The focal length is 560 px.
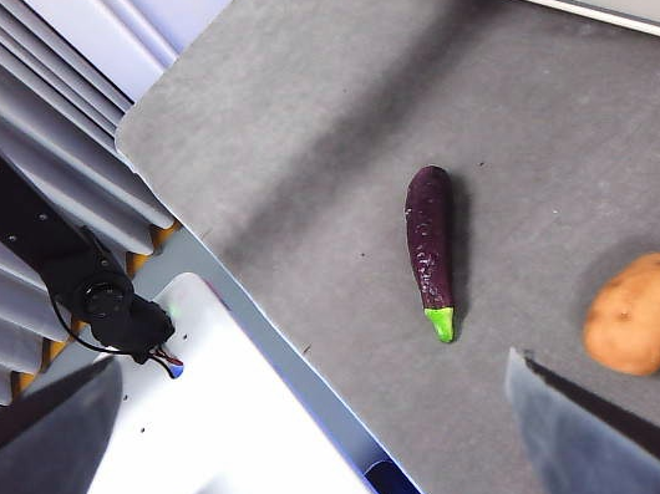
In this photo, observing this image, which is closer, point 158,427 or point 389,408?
point 389,408

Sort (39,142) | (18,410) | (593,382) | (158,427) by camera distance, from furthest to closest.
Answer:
(39,142)
(158,427)
(593,382)
(18,410)

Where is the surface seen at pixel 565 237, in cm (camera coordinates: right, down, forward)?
(19.7, -0.8, 47.4)

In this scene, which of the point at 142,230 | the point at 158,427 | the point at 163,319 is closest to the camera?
the point at 158,427

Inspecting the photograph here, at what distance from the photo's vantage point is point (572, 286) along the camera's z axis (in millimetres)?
452

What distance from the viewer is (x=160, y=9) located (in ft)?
4.544

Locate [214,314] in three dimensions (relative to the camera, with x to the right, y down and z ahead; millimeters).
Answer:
(-126, 74, 610)

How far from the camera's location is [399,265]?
0.535m

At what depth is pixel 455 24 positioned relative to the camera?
0.644m

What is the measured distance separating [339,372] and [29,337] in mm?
1607

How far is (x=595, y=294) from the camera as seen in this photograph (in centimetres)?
44.1

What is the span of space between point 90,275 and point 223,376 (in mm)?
162

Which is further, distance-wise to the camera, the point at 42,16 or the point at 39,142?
the point at 39,142

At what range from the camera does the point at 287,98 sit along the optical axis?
2.362ft

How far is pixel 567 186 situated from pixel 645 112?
0.296 ft

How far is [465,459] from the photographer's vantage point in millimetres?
428

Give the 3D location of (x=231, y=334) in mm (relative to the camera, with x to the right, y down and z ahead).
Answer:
(-104, 92, 588)

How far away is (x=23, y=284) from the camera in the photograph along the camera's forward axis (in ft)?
5.564

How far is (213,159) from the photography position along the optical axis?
0.731m

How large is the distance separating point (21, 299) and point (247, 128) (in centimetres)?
130.2

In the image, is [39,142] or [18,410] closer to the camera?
[18,410]

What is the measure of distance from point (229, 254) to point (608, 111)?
0.407 metres

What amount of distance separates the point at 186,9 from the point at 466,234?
1173 mm
